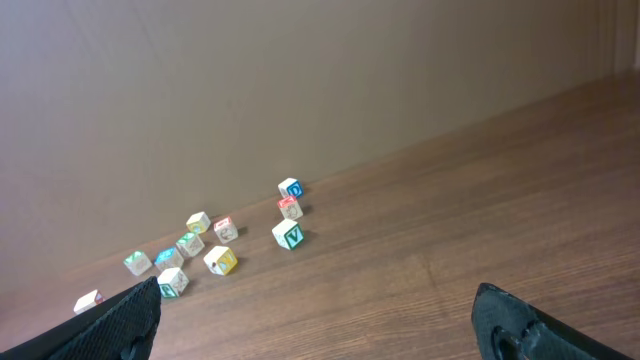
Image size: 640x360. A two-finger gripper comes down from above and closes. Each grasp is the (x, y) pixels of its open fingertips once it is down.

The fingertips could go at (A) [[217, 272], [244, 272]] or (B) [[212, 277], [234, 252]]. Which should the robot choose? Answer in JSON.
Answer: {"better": "B", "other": "finger_hits_object"}

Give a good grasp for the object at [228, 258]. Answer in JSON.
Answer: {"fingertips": [[209, 280], [233, 250]]}

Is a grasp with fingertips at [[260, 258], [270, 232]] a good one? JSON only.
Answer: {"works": false, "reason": "misses"}

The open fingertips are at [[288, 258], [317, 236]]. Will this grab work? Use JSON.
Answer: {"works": false, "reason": "misses"}

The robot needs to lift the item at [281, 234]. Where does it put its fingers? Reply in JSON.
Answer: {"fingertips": [[282, 254], [301, 223]]}

